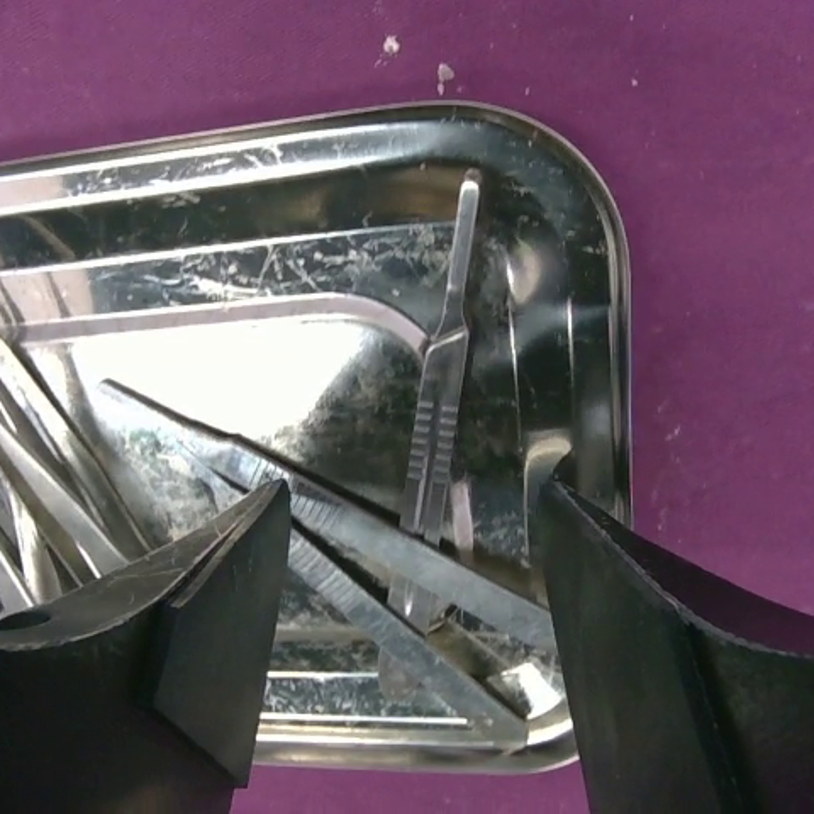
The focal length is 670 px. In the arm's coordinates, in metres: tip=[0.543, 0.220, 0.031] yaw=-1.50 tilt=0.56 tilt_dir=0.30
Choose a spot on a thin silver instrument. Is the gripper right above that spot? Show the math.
Thin silver instrument: pixel (448, 351)
Going straight down, the gripper lands at: (416, 486)
Error right in the image: about 0.007 m
Error up in the image: about 0.033 m
Image right, in the arm's axes = (cos(yaw), sin(yaw)) = (cos(-1.50), sin(-1.50)) = (0.071, -0.997)
Image up, in the arm's axes = (-sin(yaw), cos(yaw)) = (0.997, 0.071)
Move = error right * image right + error up * image up = 0.007 * (0.071, -0.997) + 0.033 * (0.997, 0.071) = (0.033, -0.005) m
New position = tip + move = (0.543, 0.220) + (0.033, -0.005) = (0.576, 0.215) m
Length of the move = sqrt(0.033^2 + (-0.005)^2) = 0.033 m
Lined up (within 0.02 m)? 0.033 >= 0.02, so no
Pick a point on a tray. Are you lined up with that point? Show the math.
Tray: pixel (309, 224)
Going straight down, the gripper lands at: (416, 486)
Error right in the image: about -0.021 m
Error up in the image: about 0.059 m
Image right, in the arm's axes = (cos(yaw), sin(yaw)) = (cos(-1.50), sin(-1.50)) = (0.071, -0.997)
Image up, in the arm's axes = (-sin(yaw), cos(yaw)) = (0.997, 0.071)
Move = error right * image right + error up * image up = -0.021 * (0.071, -0.997) + 0.059 * (0.997, 0.071) = (0.057, 0.025) m
New position = tip + move = (0.543, 0.220) + (0.057, 0.025) = (0.600, 0.245) m
Length of the move = sqrt(0.057^2 + 0.025^2) = 0.062 m
Lined up (within 0.02 m)? 0.062 >= 0.02, so no
